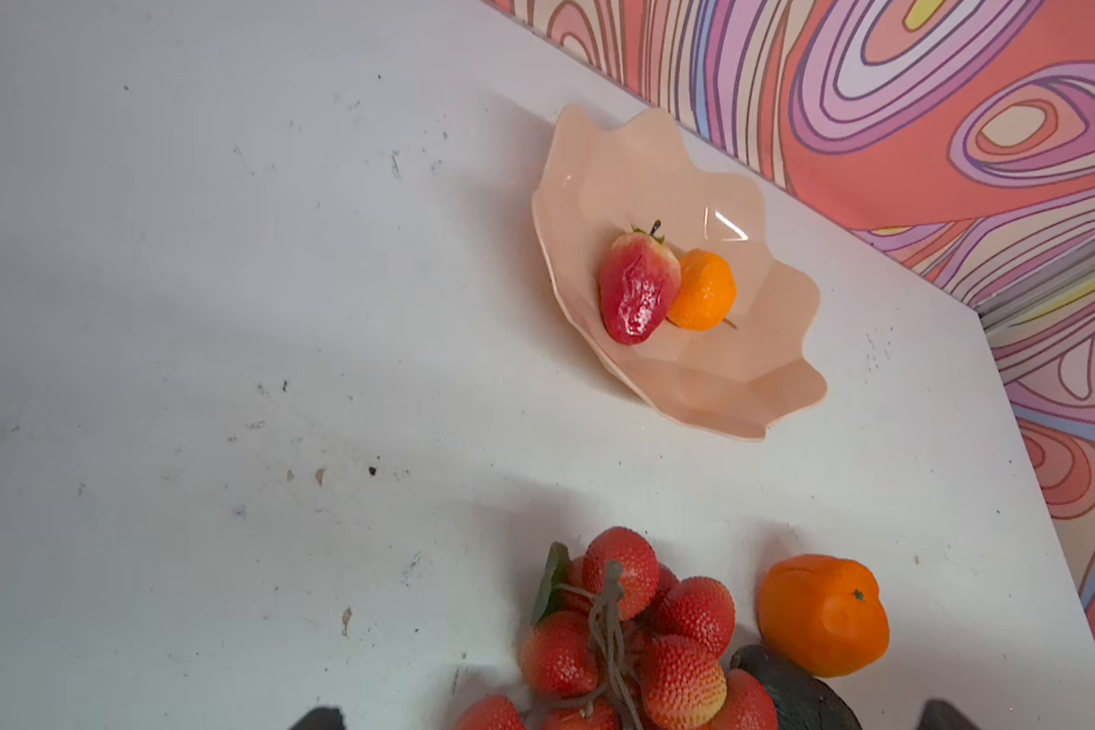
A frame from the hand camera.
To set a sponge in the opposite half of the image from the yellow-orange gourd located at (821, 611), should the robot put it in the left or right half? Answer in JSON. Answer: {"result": "left"}
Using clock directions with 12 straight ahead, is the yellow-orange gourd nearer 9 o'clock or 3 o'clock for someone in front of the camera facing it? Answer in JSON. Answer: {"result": "9 o'clock"}
